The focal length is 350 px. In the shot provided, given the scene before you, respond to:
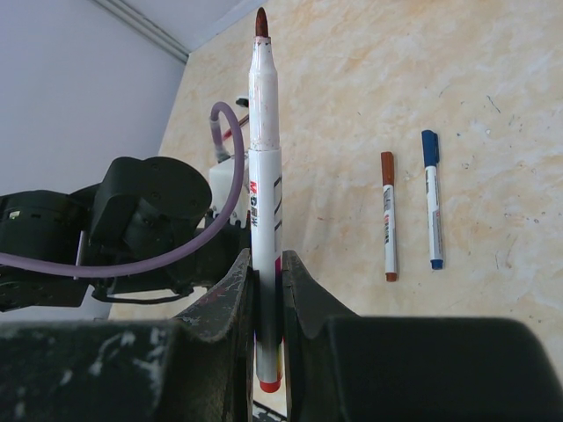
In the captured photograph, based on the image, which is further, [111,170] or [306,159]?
[306,159]

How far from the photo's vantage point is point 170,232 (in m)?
0.24

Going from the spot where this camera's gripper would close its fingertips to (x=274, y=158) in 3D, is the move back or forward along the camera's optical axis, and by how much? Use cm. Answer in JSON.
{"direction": "back", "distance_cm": 4.9}

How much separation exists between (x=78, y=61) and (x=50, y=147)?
0.703 ft

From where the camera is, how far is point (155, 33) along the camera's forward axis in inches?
35.46

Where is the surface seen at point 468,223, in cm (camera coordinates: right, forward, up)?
(16.4, 30.0, -0.9)

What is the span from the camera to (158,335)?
0.04 metres

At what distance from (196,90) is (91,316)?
0.58m

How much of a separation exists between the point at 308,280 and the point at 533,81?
0.32 metres

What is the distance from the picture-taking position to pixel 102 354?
0.106 feet

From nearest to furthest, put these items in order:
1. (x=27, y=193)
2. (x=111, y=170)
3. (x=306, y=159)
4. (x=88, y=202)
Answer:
(x=111, y=170) < (x=27, y=193) < (x=88, y=202) < (x=306, y=159)

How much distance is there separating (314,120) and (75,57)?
640 millimetres

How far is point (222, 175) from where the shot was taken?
33.4cm

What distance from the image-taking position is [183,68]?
0.98 meters

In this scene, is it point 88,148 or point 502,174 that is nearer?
point 502,174

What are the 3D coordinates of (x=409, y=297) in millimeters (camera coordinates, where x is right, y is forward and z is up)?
(118, 315, -77)

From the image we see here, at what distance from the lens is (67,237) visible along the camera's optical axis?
25.4cm

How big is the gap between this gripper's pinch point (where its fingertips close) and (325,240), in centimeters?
26.1

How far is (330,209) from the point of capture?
0.41 m

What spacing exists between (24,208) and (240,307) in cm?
24.0

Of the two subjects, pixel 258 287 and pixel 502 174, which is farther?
pixel 502 174

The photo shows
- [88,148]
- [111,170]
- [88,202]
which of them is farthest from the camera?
[88,148]

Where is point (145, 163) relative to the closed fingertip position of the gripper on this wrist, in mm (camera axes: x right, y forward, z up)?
(-92, 94, 55)

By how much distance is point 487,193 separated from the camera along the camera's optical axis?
11.68 inches

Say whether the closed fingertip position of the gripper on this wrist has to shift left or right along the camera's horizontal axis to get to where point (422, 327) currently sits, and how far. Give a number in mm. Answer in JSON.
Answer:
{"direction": "right", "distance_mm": 18}

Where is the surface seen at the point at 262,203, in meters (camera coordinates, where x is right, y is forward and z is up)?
(-0.006, 0.105, 0.003)

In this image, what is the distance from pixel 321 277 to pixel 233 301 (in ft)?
1.01
